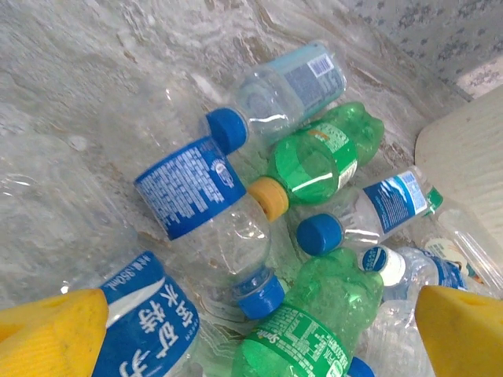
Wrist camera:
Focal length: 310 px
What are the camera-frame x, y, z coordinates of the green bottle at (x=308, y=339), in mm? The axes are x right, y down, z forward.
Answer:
[30, 86, 174]
